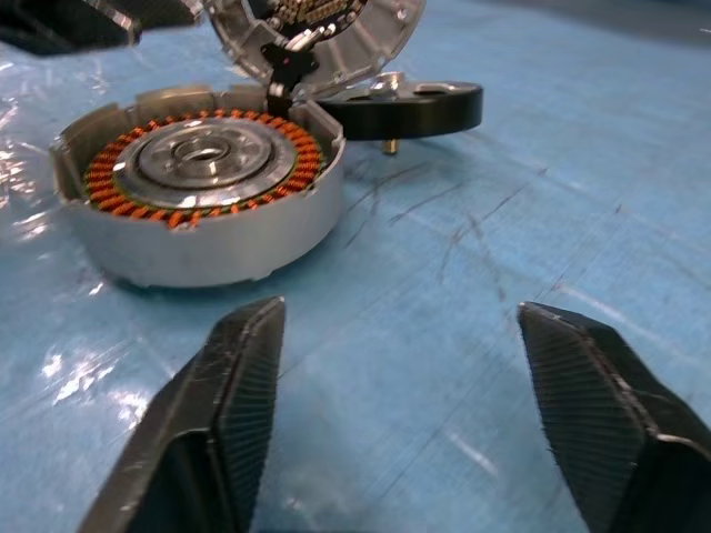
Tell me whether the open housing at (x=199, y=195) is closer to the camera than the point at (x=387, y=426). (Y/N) N
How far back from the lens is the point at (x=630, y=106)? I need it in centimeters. Somewhere near 24.0cm.
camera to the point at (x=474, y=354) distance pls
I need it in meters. It's about 0.124m away.
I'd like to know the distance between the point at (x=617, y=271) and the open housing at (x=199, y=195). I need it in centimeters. Estimated: 13.8cm.
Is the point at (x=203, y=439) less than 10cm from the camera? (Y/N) Y
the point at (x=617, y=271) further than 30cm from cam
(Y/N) N
